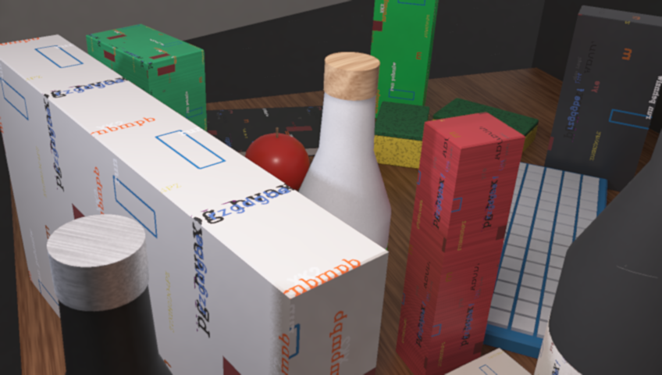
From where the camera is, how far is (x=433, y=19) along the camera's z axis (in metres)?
0.835

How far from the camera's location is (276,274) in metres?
0.271

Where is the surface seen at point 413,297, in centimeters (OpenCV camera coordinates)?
(5.6, 7.5, 48.3)

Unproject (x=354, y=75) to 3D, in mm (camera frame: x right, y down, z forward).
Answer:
(12, -60, 375)

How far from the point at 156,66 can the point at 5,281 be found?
4.359 feet

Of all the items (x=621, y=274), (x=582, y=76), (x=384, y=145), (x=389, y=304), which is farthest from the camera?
(x=384, y=145)

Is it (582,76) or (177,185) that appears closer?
(177,185)

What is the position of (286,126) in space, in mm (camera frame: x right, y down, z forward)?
(-53, -73, 835)

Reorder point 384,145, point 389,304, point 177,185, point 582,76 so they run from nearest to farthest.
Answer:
point 177,185 < point 389,304 < point 582,76 < point 384,145

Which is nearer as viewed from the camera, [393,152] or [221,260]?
[221,260]

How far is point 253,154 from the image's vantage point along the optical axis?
0.683m

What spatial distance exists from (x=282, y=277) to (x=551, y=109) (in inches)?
30.10

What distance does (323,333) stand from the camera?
283 millimetres

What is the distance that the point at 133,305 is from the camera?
228mm

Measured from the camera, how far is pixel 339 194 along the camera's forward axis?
40.2cm

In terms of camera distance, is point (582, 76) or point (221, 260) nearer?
point (221, 260)

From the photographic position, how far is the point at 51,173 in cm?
44.4

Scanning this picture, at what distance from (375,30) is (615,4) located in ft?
1.121

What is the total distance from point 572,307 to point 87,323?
193 millimetres

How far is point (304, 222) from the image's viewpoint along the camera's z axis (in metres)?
0.304

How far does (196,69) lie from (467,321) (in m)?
0.305

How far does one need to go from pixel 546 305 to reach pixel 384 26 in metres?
0.414

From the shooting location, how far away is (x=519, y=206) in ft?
2.248
